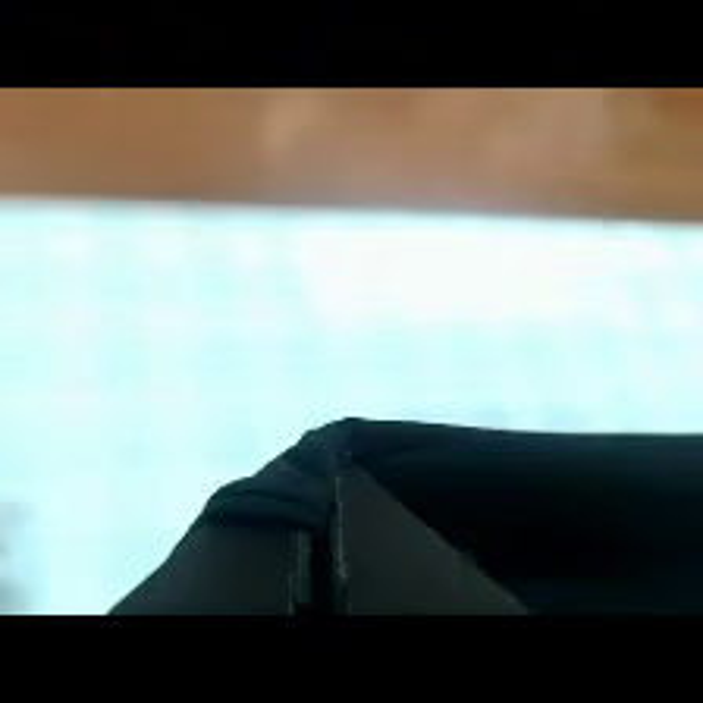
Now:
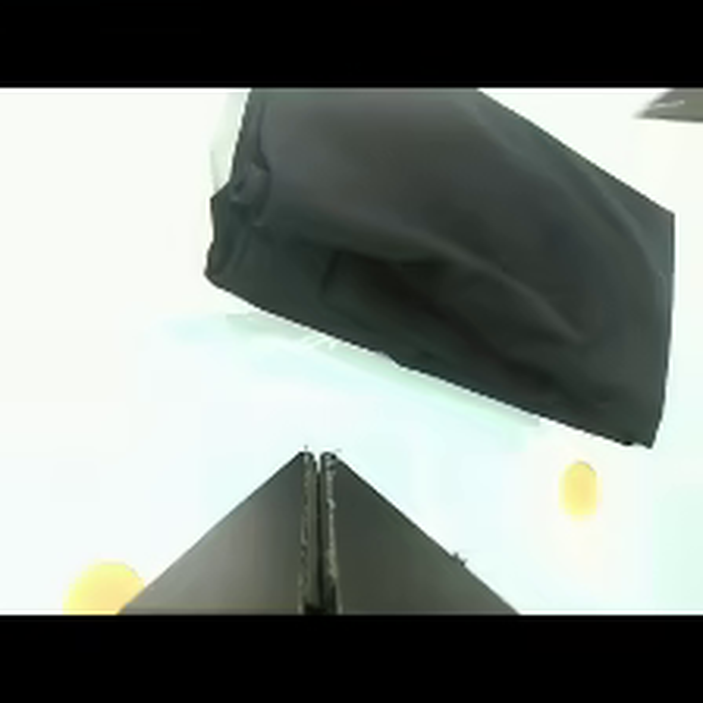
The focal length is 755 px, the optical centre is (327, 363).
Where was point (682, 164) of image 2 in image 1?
out of view
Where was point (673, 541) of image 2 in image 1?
out of view
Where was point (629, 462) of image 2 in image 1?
out of view
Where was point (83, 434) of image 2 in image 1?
out of view
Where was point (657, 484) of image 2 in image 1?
out of view
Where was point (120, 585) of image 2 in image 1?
out of view
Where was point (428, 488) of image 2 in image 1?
out of view
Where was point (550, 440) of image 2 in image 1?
out of view
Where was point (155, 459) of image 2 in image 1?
out of view
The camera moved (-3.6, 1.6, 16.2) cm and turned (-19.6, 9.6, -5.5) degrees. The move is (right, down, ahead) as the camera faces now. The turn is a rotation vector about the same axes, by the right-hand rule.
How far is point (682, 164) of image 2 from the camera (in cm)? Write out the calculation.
Same point in image 1: out of view, so can't triangulate
Depth by eye ≈ 58.9 cm
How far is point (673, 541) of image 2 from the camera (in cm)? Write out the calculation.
Same point in image 1: out of view, so can't triangulate
Depth by eye ≈ 53.4 cm
